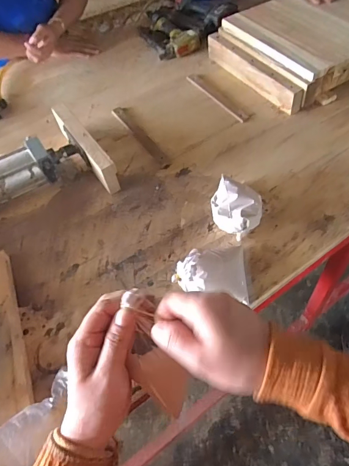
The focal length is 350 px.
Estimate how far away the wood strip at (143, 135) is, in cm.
86.9
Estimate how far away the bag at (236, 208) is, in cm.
70.1
